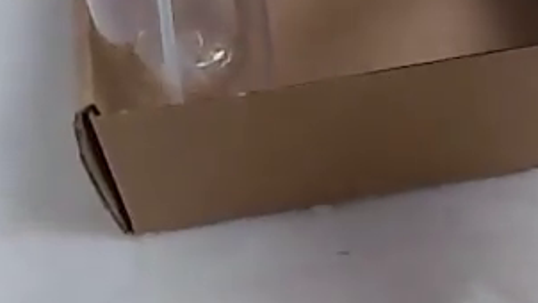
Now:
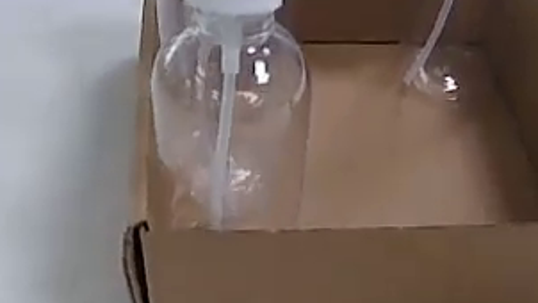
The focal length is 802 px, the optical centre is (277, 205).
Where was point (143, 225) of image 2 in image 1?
[91, 109]
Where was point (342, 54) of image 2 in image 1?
out of view
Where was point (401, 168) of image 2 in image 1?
[390, 19]
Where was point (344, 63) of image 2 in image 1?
out of view
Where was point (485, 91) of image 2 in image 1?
out of view
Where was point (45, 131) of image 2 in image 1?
out of view
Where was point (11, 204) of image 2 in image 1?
out of view
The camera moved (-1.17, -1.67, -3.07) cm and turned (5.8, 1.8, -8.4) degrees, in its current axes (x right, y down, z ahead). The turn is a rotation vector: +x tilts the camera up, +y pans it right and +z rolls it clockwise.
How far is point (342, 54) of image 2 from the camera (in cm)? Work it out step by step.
Match in image 1: out of view, so can't triangulate
Depth: about 38.4 cm
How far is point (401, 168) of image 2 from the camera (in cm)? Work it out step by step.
Match in image 1: (390, 19)
Lens distortion: small
Corrected for the turn = (390, 19) rotated by (-5.8, -1.8, 8.4) degrees = (382, 119)
Shift in y = 119 - 168 = -49 px
Pixels from centre = 119 - 205 = -86 px
Depth = (focal length * move down - pixels from centre * move ahead) / shift = (802 * (-1.67) - (-86) * (-3.07)) / (-49) = (-1339.34 - 264.02) / (-49) = -1603.36 / (-49) = 32.7 cm
